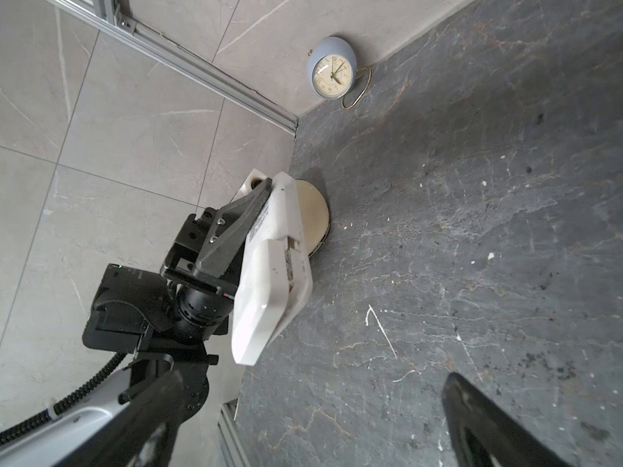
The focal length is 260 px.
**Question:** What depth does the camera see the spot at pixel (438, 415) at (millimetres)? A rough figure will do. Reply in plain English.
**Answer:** Roughly 246 mm.

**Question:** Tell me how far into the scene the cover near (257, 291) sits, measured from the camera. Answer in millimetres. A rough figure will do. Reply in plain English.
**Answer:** It's about 113 mm away.

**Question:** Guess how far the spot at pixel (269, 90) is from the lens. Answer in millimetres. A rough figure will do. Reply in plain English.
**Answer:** Around 662 mm.

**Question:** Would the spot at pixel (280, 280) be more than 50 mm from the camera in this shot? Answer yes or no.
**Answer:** yes

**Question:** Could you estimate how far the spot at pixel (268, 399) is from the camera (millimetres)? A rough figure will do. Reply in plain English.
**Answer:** The spot at pixel (268, 399) sits about 499 mm away.

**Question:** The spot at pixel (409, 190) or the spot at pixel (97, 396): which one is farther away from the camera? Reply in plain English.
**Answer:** Farther: the spot at pixel (409, 190)

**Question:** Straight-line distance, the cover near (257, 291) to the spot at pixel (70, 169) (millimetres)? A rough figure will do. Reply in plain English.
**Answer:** My estimate is 604 mm.

